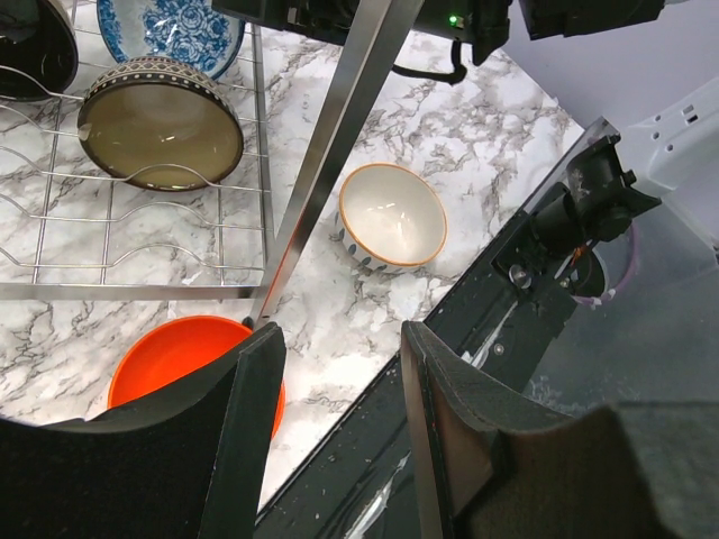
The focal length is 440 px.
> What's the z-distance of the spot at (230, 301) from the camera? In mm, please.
385 millimetres
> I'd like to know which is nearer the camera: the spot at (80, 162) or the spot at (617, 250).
the spot at (80, 162)
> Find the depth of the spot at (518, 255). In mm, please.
526 millimetres
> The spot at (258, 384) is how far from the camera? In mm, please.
114 millimetres
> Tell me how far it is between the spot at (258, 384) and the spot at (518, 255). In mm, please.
466 millimetres
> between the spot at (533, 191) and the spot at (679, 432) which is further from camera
the spot at (533, 191)
